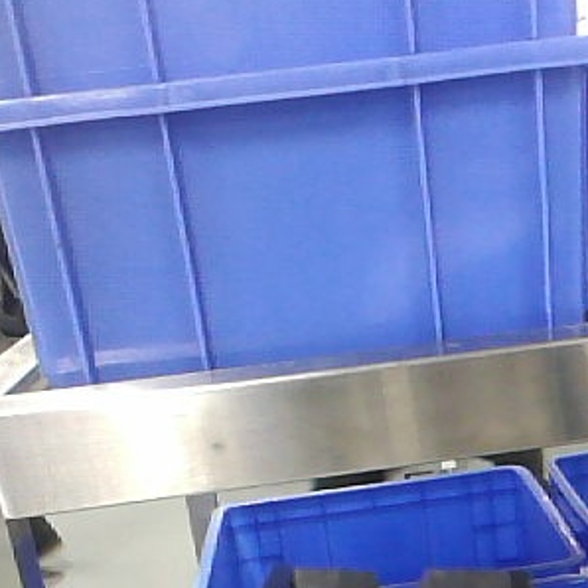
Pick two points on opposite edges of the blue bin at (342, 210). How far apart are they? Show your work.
Actual span ~ 32.1 cm
Opposite edges: (13, 248), (584, 183)
Span in the image = sqrt((584 - 13)**2 + (248 - 183)**2) = 575 px
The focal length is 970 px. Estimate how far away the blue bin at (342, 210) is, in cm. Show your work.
Distance = focal length * actual span / span in the image = 970 * 32.1 / 575 = 54.2 cm
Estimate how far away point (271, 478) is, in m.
0.528
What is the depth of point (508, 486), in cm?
131.3
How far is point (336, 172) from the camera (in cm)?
53.8
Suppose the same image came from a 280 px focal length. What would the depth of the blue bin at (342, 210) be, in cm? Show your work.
Distance = focal length * actual span / span in the image = 280 * 32.1 / 575 = 15.6 cm
